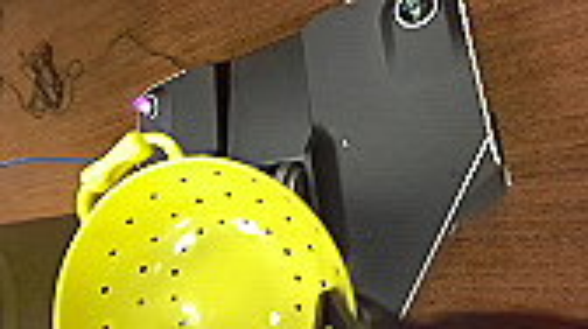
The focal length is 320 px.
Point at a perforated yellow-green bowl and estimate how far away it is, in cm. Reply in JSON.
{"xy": [201, 250], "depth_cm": 15.7}
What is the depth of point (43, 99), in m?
1.367
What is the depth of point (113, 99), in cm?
113.7
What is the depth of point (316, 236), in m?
0.144
